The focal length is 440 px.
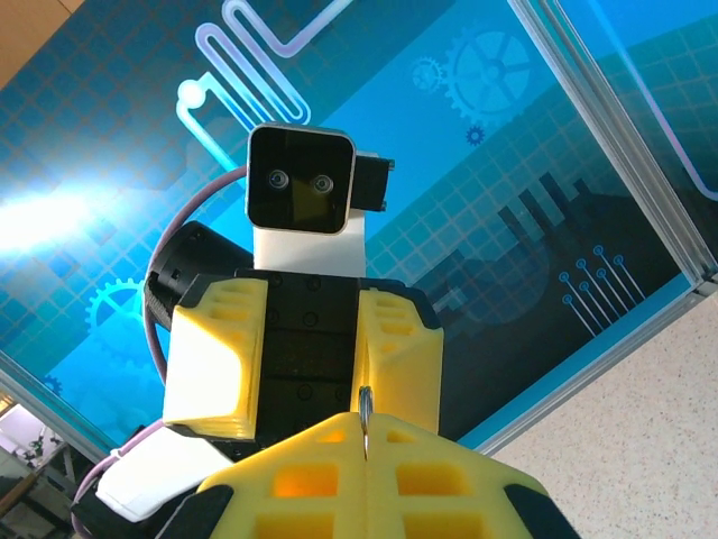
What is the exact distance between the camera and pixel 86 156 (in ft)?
2.200

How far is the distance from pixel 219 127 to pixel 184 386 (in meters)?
0.630

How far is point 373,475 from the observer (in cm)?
6.5

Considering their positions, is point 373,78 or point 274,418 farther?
point 373,78

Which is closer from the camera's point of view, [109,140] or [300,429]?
[300,429]

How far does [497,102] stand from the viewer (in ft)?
2.261

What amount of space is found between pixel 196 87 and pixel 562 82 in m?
0.562

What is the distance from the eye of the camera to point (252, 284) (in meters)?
0.163

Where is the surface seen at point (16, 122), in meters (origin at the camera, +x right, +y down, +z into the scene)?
(-0.516, -0.226, 0.651)

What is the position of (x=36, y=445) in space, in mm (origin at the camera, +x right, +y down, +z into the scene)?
(-2763, 1458, 3702)

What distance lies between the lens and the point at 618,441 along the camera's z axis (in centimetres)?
60.6

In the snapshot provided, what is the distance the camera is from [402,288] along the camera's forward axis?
0.180 m

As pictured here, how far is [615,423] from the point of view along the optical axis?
63.2 centimetres

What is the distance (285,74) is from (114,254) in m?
0.398

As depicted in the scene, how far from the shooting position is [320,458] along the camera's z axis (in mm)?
71

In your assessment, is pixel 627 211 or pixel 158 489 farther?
pixel 627 211

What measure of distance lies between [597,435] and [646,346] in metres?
0.174

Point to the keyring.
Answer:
(362, 407)
